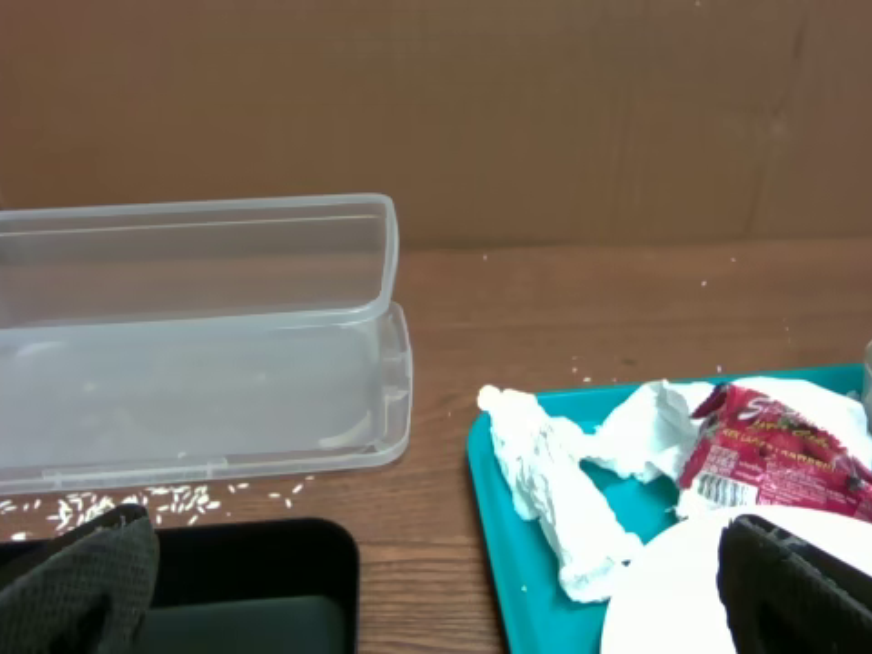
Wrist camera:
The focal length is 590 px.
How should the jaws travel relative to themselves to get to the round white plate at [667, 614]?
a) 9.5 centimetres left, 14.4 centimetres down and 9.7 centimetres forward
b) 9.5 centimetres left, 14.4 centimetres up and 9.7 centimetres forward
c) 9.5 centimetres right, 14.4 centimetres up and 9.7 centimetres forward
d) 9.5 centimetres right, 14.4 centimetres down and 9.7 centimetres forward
d) 9.5 centimetres right, 14.4 centimetres down and 9.7 centimetres forward
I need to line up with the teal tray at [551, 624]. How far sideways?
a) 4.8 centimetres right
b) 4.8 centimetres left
a) 4.8 centimetres right
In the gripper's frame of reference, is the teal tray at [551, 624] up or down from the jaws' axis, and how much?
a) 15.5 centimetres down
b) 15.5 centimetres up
a) 15.5 centimetres down
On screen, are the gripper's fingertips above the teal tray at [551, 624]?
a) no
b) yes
b) yes
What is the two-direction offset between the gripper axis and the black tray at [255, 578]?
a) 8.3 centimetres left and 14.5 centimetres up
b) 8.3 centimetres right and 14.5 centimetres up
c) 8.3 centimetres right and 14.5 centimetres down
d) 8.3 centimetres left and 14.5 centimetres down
d) 8.3 centimetres left and 14.5 centimetres down
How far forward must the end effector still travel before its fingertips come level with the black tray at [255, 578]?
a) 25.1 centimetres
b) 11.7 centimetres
b) 11.7 centimetres
